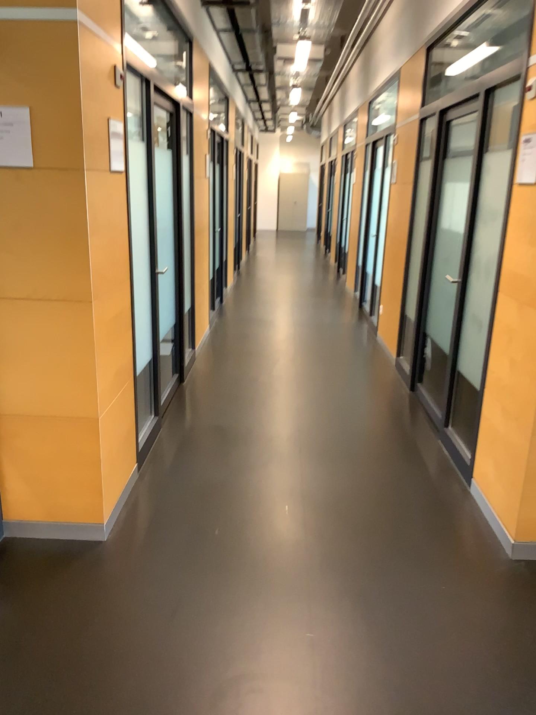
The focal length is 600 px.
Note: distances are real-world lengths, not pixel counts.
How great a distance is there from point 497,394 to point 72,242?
2.02 meters

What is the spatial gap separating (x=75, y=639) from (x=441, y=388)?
2.50 m

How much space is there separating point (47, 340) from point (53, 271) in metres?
0.29

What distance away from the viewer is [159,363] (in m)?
3.82

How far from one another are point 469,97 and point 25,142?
2469mm

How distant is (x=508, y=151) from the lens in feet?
9.39

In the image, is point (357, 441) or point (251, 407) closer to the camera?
point (357, 441)

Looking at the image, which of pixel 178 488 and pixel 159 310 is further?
pixel 159 310

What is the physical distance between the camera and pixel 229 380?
4.66 metres

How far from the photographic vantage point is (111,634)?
6.89ft

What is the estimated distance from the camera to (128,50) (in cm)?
292

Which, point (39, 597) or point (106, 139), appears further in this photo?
point (106, 139)

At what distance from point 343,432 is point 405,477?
24.8 inches

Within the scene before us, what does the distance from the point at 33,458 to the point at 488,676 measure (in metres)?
1.94

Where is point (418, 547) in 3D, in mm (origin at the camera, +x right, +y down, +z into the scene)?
(680, 885, 2664)

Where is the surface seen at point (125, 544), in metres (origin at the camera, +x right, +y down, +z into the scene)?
(-0.62, 0.86, 2.62)

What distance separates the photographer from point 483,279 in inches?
118

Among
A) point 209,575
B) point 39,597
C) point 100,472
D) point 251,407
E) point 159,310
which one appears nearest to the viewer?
point 39,597

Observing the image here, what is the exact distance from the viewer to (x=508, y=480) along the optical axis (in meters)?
2.71

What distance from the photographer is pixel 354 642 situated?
6.88 ft

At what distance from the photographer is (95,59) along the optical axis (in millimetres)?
2299

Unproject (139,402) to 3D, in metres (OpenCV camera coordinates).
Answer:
(-0.75, 0.31, 3.53)

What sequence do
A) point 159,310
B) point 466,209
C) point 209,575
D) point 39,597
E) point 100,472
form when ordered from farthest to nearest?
point 159,310, point 466,209, point 100,472, point 209,575, point 39,597
